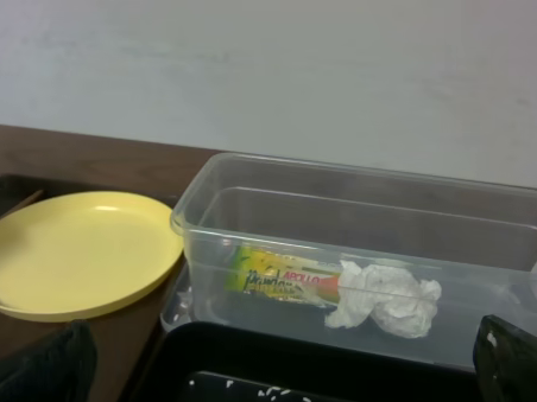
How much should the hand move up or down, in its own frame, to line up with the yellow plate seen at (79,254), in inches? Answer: Move 4.6 in down.
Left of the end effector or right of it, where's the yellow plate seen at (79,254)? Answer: It's left for the yellow plate seen at (79,254).
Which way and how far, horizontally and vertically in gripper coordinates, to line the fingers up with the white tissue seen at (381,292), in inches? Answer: It's 2.7 in right and 3.4 in down in the gripper's frame.
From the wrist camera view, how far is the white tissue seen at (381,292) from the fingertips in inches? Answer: My estimate: 7.0 in.
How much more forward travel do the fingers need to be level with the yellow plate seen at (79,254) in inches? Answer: Looks like 9.5 in.
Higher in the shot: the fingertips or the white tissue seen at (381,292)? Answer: The white tissue seen at (381,292) is higher in the shot.
